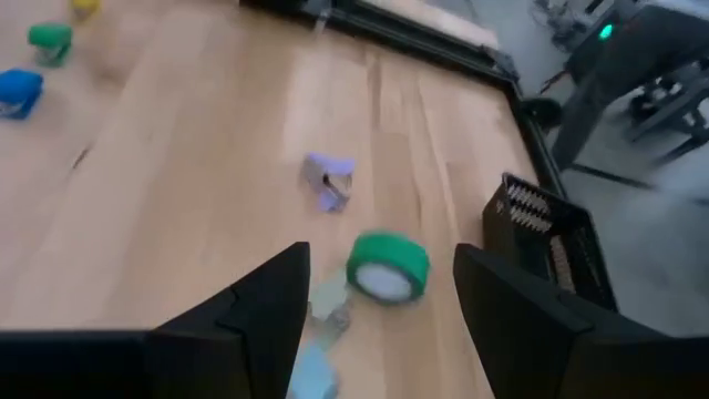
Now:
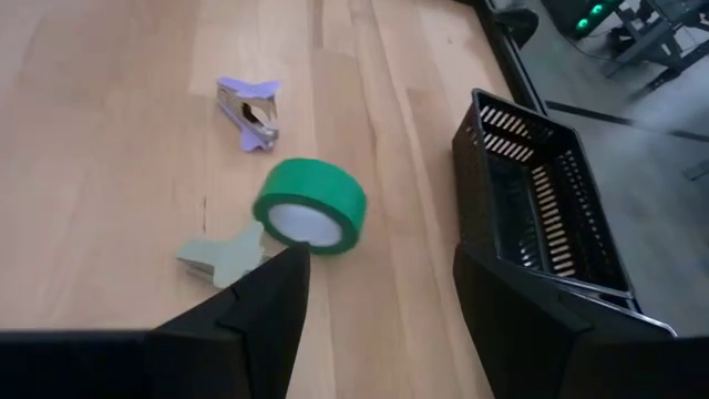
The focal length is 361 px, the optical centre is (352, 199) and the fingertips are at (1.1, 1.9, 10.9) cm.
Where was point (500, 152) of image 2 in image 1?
[523, 223]
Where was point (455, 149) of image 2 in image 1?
[485, 217]
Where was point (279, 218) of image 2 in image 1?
[364, 275]
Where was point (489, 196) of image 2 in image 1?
[512, 257]
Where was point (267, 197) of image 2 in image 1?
[356, 258]
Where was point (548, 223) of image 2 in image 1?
[562, 284]
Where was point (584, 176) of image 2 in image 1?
[594, 249]
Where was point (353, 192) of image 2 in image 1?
[421, 259]
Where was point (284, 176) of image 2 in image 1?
[370, 244]
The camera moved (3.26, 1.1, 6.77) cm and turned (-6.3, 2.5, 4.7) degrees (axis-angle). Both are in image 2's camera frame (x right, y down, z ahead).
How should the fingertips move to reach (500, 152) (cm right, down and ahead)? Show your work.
Match in image 1: (523, 223)
Lens distortion: small
Without the rotation = (523, 223) rotated by (6.3, -2.5, -4.7) degrees = (504, 170)
Disparity in y = 170 − 152 = 18 px
Pixels from centre = 170 − 199 = -29 px
Depth = (focal length × move down − pixels from centre × move ahead) / disparity = (361 × 1.1 − (-29) × 6.77) / 18 = (397.1 − (-196.33)) / 18 = 593.43 / 18 = 33.0 cm
Right of the camera = (x − centre x) × depth / focal length = (500 − 352) × 33.0 / 361 = 13.5 cm
Down from the camera = (y − centre y) × depth / focal length = (152 − 199) × 33.0 / 361 = -4.3 cm
Offset = (right, down, depth) − fingertips = (13.5, -4.3, 33.0) − (1.1, 1.9, 10.9) = (12.4, -6.2, 22.1) cm
Would closing now pinch that exact spot? no
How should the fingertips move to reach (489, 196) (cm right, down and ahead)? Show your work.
Match in image 1: (512, 257)
Lens distortion: small
Without the rotation = (512, 257) rotated by (6.3, -2.5, -4.7) degrees = (495, 204)
Disparity in y = 204 − 196 = 8 px, too small to triangulate
Depth by eye ≈ 24.0 cm
Right of the camera = (x − centre x) × depth / focal length = (489 − 352) × 24.0 / 361 = 9.1 cm
Down from the camera = (y − centre y) × depth / focal length = (196 − 199) × 24.0 / 361 = -0.2 cm
Offset = (right, down, depth) − fingertips = (9.1, -0.2, 24.0) − (1.1, 1.9, 10.9) = (8.0, -2.1, 13.1) cm
Would closing now pinch that exact spot? no
